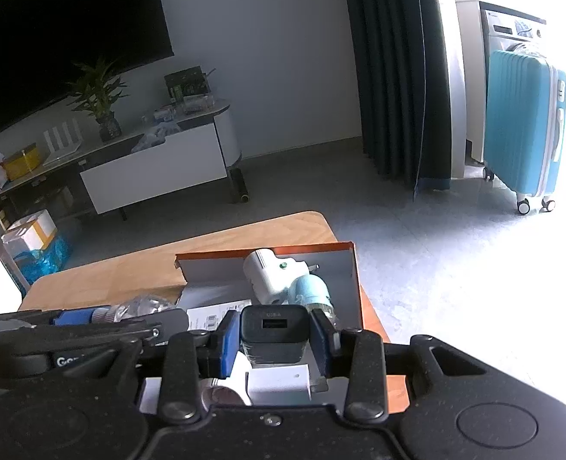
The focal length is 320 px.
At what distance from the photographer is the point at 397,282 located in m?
0.849

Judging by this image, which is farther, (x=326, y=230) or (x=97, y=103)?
(x=97, y=103)

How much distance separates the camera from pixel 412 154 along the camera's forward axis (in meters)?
1.154

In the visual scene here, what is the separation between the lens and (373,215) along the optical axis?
1145 millimetres

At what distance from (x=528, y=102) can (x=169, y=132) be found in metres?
1.305

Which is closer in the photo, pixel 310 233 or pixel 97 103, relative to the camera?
pixel 310 233

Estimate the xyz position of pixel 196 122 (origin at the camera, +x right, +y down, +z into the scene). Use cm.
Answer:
(-33.4, -42.0, 117.2)

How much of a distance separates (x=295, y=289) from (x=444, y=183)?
1.078 metres

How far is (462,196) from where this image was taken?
1.155 m

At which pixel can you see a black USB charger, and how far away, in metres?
[276, 333], 0.124 metres

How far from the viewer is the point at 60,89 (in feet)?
3.886

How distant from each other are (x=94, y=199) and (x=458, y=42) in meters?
1.546

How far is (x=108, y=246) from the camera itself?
4.229 feet

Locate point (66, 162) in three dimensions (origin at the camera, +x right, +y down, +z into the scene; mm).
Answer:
(-936, -306, 1150)

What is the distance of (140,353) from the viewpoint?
8.3cm

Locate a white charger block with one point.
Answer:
(279, 386)

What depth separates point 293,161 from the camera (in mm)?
1644

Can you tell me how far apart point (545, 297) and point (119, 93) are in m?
1.742

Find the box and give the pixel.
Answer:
(352, 283)

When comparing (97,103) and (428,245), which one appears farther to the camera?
(97,103)
